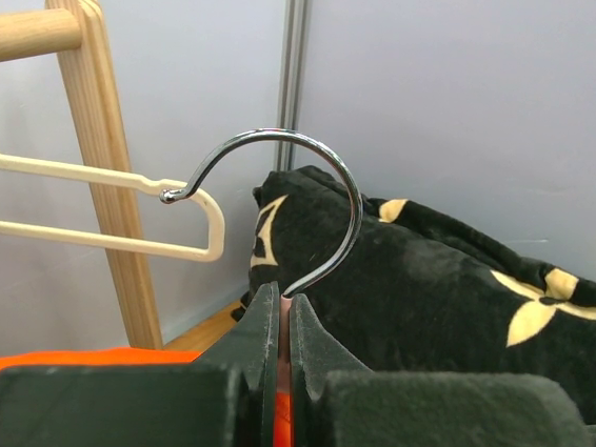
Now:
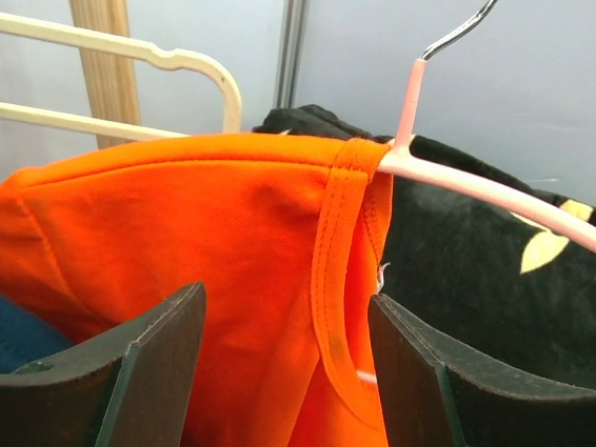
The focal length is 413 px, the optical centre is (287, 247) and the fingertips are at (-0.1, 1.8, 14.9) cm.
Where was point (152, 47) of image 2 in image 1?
[141, 178]
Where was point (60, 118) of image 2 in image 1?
[74, 235]
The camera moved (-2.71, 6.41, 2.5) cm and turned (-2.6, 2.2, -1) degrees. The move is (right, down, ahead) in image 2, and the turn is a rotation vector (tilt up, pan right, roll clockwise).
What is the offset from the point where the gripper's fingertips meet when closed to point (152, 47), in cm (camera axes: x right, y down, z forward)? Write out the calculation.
In image 1: (141, 178)
Lens distortion: small
Corrected for the turn = (141, 178) rotated by (2.6, -2.2, 1) degrees = (123, 155)
Parallax in y = 155 − 47 = 108 px
Pixels from centre = 155 − 247 = -92 px
Depth = (focal length × move down − pixels from centre × move ahead) ÷ parallax = (413 × 6.41 − (-92) × 2.5) ÷ 108 = (2647.33 − (-230)) ÷ 108 = 2877.33 ÷ 108 = 26.6 cm
Right of the camera ≈ -8.9 cm
Down from the camera ≈ -13.1 cm
Offset = (right, down, depth) − fingertips = (-8.9, -13.1, 26.6) − (-0.1, 1.8, 14.9) = (-8.8, -14.9, 11.7) cm
Would closing now pinch that exact spot? no
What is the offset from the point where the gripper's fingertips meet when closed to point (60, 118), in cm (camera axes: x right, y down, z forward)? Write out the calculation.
In image 1: (74, 235)
Lens distortion: small
Corrected for the turn = (74, 235) rotated by (2.6, -2.2, 1) degrees = (53, 212)
Parallax in y = 212 − 118 = 94 px
Pixels from centre = 212 − 247 = -35 px
Depth = (focal length × move down − pixels from centre × move ahead) ÷ parallax = (413 × 6.41 − (-35) × 2.5) ÷ 94 = (2647.33 − (-87.5)) ÷ 94 = 2734.83 ÷ 94 = 29.1 cm
Right of the camera ≈ -16.2 cm
Down from the camera ≈ -9.3 cm
Offset = (right, down, depth) − fingertips = (-16.2, -9.3, 29.1) − (-0.1, 1.8, 14.9) = (-16.1, -11.1, 14.2) cm
Would closing now pinch that exact spot? no
